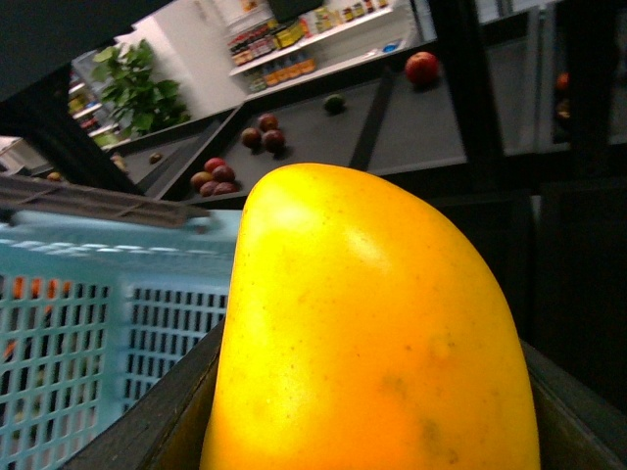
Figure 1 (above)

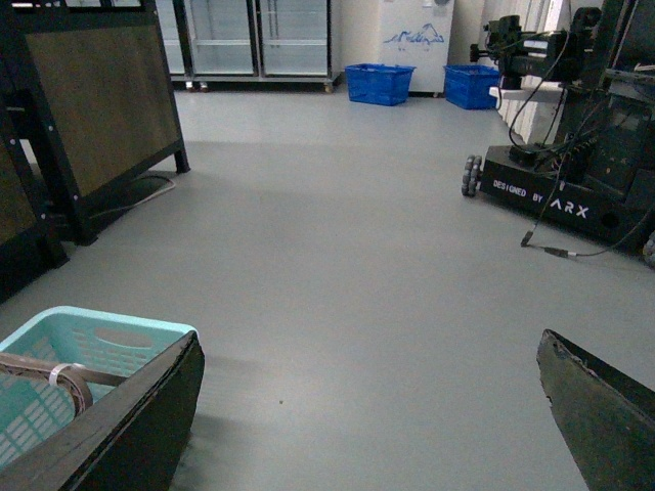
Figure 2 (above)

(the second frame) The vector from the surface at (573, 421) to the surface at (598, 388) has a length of 1 centimeter.
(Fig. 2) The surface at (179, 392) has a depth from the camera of 9 centimeters.
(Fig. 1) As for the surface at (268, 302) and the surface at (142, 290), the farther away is the surface at (142, 290).
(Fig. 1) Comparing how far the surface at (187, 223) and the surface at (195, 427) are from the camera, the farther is the surface at (187, 223).
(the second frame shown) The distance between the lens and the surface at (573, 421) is 8 centimeters.
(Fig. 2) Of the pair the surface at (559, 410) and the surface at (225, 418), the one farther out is the surface at (225, 418).
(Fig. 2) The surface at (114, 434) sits 7 centimeters from the camera.
